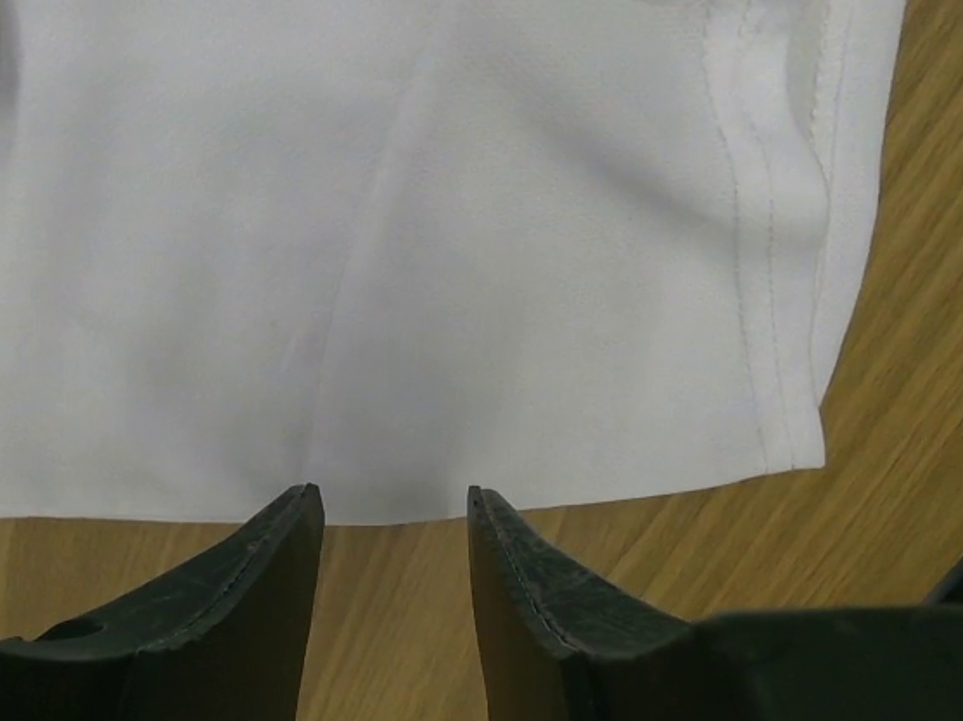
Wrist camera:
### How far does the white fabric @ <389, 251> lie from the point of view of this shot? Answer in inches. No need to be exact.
Close to 6 inches.

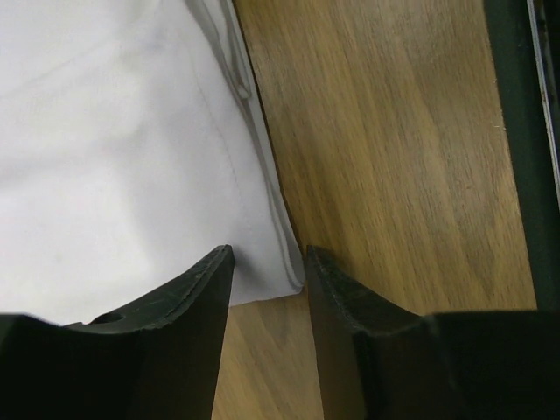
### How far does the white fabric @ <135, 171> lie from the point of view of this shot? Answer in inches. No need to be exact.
Close to 6 inches.

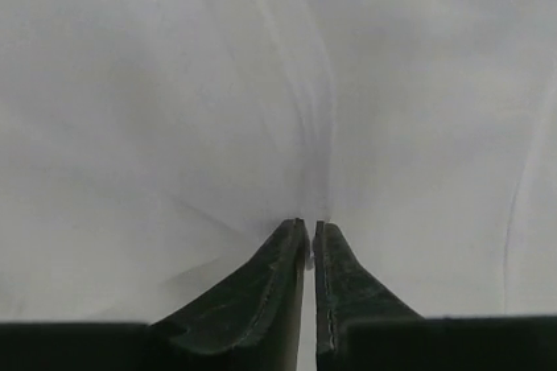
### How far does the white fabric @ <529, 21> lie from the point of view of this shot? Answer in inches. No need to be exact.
Close to 7 inches.

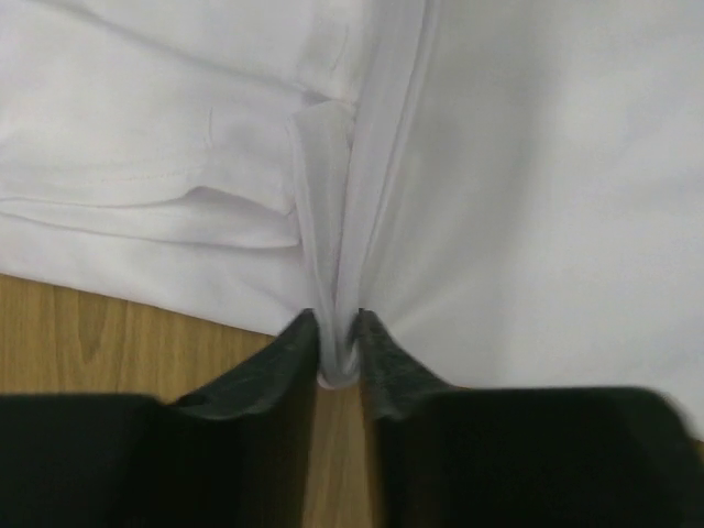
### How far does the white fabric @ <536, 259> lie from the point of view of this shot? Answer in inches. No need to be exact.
Close to 7 inches.

